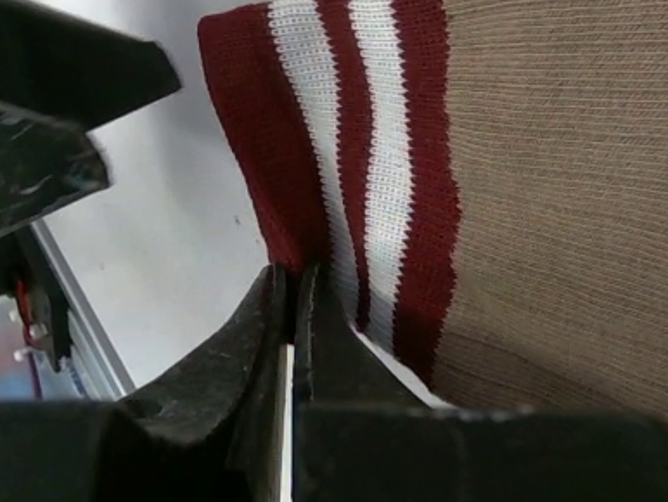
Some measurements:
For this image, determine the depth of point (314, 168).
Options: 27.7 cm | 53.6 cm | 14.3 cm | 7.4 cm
14.3 cm

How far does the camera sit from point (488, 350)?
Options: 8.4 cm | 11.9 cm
11.9 cm

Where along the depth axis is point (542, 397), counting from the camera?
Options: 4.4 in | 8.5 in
4.4 in

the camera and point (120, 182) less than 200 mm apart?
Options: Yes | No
No

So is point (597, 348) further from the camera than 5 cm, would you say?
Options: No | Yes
Yes

